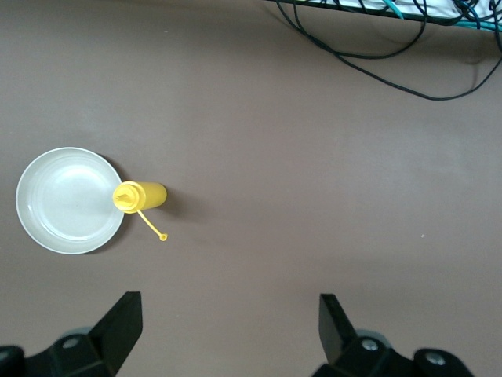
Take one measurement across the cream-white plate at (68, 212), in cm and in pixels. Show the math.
True size ≈ 19.8 cm
Edge pixels: (65, 147), (73, 254)
Size in pixels = √((73 - 65)² + (254 - 147)²) = 107 px
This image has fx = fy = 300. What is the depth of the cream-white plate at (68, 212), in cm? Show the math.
Depth = focal length × true size / size in pixels = 300 × 19.8 / 107 = 55.5 cm
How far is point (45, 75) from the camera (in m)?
0.570
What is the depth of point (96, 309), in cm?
58.8
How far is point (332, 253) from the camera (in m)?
0.600
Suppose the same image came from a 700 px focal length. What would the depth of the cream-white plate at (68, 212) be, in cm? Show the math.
Depth = focal length × true size / size in pixels = 700 × 19.8 / 107 = 129.5 cm
